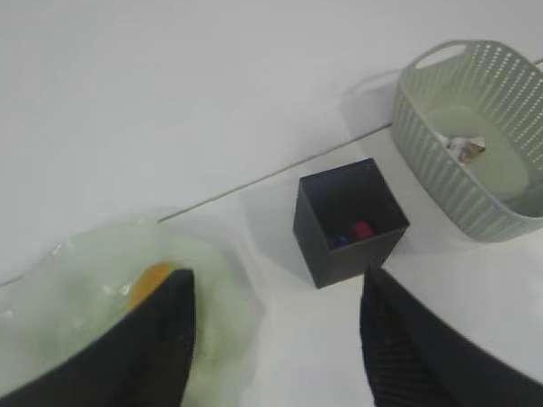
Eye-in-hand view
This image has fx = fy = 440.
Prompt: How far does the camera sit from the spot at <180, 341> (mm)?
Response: 103 mm

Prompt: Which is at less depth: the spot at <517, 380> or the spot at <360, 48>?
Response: the spot at <517, 380>

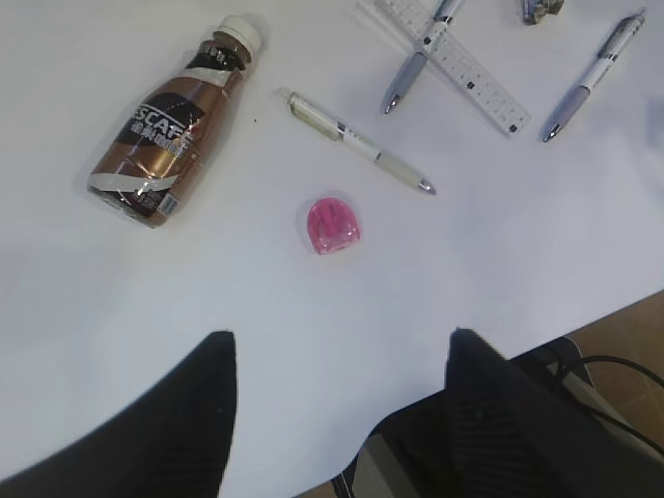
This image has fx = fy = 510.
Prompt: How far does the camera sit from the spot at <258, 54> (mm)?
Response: 415 mm

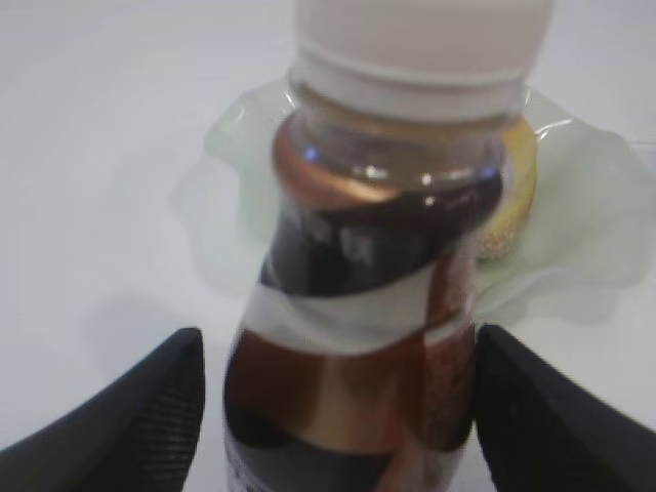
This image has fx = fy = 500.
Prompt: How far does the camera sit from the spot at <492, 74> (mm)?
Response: 465 mm

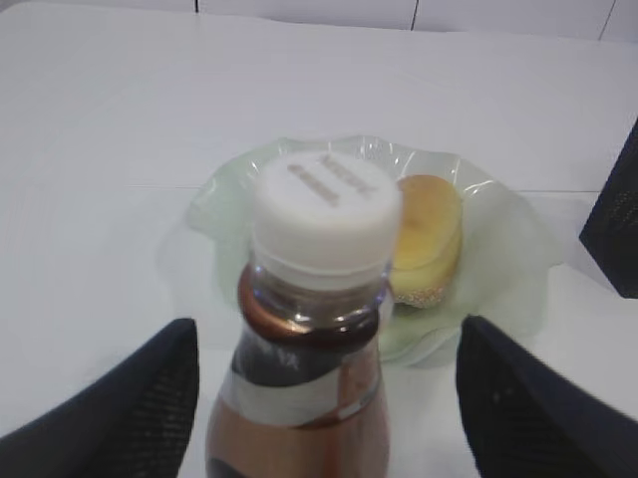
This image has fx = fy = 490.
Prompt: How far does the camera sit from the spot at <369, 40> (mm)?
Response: 842 mm

